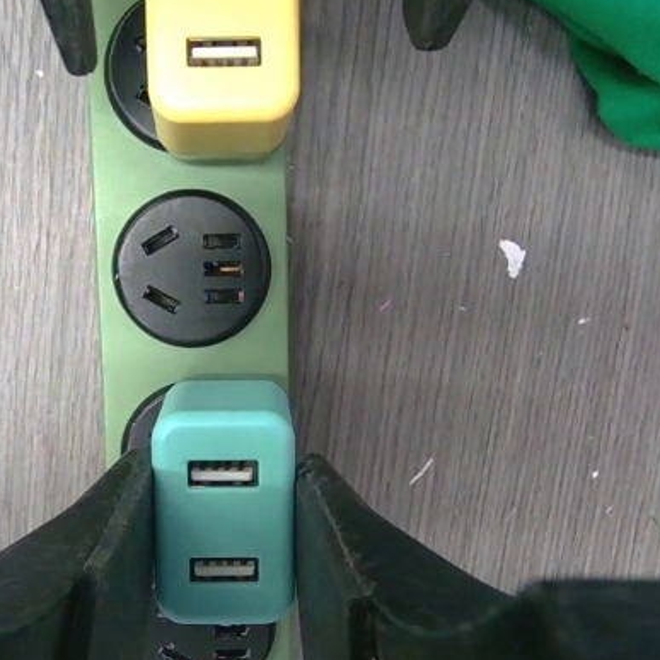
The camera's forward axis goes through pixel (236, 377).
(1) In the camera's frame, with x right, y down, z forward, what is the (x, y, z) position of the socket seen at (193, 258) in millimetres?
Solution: (-10, -27, 169)
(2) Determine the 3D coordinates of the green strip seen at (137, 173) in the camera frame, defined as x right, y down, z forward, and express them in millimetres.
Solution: (-23, -47, 169)
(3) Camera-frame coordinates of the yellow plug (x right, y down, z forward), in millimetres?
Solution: (-2, -62, 121)
